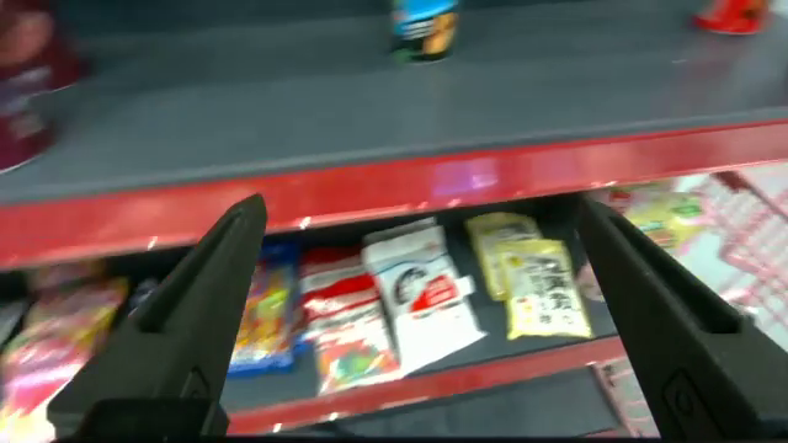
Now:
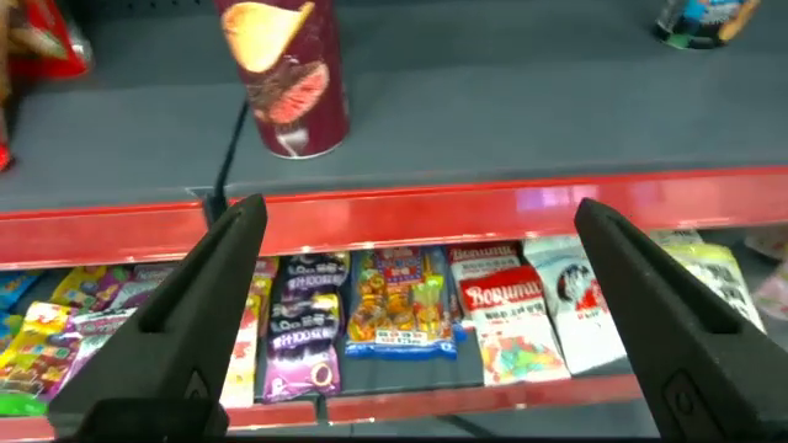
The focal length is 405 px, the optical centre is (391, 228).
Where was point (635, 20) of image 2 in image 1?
[382, 39]
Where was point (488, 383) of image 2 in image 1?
[321, 393]
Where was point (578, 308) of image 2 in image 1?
[412, 309]
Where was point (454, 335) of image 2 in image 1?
[293, 348]
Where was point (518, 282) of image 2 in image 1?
[359, 289]
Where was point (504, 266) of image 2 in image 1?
[349, 275]
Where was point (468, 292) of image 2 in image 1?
[308, 303]
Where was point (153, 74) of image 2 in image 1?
out of view
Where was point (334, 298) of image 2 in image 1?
hidden
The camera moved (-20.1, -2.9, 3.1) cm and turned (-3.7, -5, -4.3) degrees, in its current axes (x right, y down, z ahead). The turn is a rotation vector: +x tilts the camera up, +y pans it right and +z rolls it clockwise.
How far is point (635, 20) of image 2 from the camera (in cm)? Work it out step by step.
Match in image 1: (382, 39)
Lens distortion: small
With the camera's turn undone = (382, 39) rotated by (3.7, 5, 4.3) degrees = (433, 7)
Parallax in x = 433 - 635 = -202 px
Pixels from centre = 433 - 391 = 42 px
Depth = (focal length * move right - pixels from centre * move ahead) / parallax = (405 * (-20.1) - 42 * 3.1) / (-202) = (-8140.5 - 130.2) / (-202) = -8270.7 / (-202) = 40.9 cm
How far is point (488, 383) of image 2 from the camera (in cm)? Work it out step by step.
Match in image 1: (321, 393)
Lens distortion: small
With the camera's turn undone = (321, 393) rotated by (3.7, 5, 4.3) degrees = (347, 357)
Parallax in x = 347 - 488 = -141 px
Pixels from centre = 347 - 391 = -44 px
Depth = (focal length * move right - pixels from centre * move ahead) / parallax = (405 * (-20.1) - (-44) * 3.1) / (-141) = (-8140.5 - (-136.4)) / (-141) = -8004.1 / (-141) = 56.8 cm
